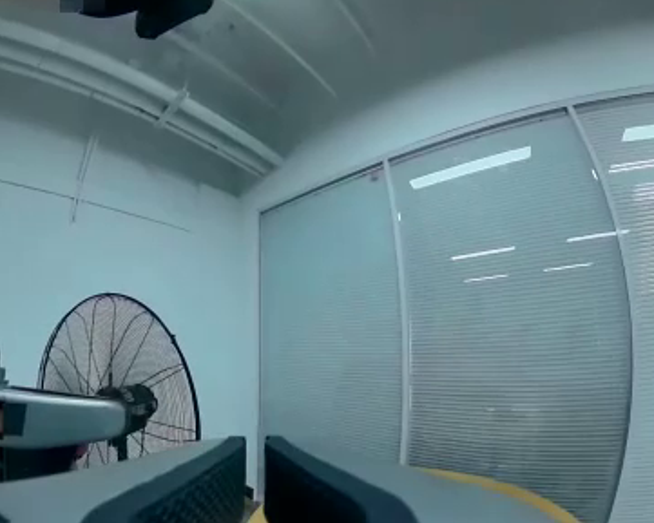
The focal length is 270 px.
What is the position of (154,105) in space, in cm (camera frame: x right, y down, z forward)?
(-103.8, -105.7, 143.7)

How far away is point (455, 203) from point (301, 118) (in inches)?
58.69

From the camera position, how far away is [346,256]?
70.19 inches

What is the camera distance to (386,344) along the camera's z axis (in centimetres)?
151.8

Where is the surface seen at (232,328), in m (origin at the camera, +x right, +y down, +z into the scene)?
(-0.713, 0.515, 1.967)

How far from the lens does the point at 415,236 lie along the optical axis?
1.59 meters

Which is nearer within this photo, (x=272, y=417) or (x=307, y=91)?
(x=272, y=417)

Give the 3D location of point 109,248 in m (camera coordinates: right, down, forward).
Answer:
(-1.333, -0.118, 1.362)

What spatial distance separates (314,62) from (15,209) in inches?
100.20

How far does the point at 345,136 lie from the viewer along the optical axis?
6.567 ft

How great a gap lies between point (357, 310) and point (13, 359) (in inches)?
78.00

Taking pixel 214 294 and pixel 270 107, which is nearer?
pixel 214 294

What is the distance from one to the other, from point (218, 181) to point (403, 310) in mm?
1842

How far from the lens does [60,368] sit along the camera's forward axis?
54.0 cm

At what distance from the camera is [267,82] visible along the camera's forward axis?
2379mm

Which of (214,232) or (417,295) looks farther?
(214,232)

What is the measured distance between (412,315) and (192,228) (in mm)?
1637

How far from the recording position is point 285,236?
2094 mm

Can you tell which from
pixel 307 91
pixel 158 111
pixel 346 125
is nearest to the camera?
pixel 158 111

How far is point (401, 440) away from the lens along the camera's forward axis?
4.309 ft

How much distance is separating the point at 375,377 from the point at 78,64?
249.0 centimetres

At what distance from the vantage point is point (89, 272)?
4.019ft

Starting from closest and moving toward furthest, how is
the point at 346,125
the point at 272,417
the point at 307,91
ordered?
1. the point at 272,417
2. the point at 346,125
3. the point at 307,91
